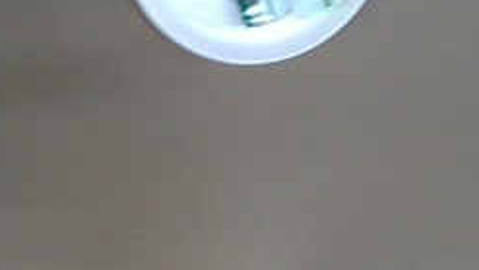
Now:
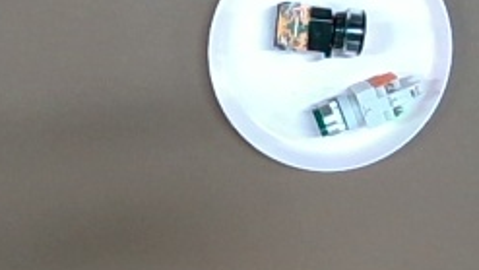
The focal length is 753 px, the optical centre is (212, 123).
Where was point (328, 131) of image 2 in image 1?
[254, 22]
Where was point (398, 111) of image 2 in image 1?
[329, 2]
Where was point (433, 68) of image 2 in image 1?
out of view
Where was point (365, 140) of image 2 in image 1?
[293, 31]
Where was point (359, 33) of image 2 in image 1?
out of view
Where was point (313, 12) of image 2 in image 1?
out of view
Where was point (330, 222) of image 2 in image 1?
[253, 113]
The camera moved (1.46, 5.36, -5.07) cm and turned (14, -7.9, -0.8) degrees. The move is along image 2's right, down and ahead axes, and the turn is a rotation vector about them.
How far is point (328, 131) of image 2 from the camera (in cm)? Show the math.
Match in image 1: (254, 22)
Lens distortion: small
Without the rotation = (254, 22) rotated by (-14, 7.9, 0.8) degrees = (360, 208)
Shift in y = 208 - 131 = 77 px
Pixels from centre = 208 - 123 = 85 px
Depth = (focal length × move down - pixels from centre × move ahead) / shift = (753 × 5.36 - 85 × (-5.07)) / 77 = (4036.08 - (-430.95)) / 77 = 4467.03 / 77 = 58.0 cm
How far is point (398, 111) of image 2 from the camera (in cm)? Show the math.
Match in image 1: (329, 2)
Lens distortion: small
Without the rotation = (329, 2) rotated by (-14, 7.9, 0.8) degrees = (438, 189)
Shift in y = 189 - 111 = 78 px
Pixels from centre = 189 - 123 = 66 px
Depth = (focal length × move down - pixels from centre × move ahead) / shift = (753 × 5.36 - 66 × (-5.07)) / 78 = (4036.08 - (-334.62)) / 78 = 4370.7 / 78 = 56.0 cm
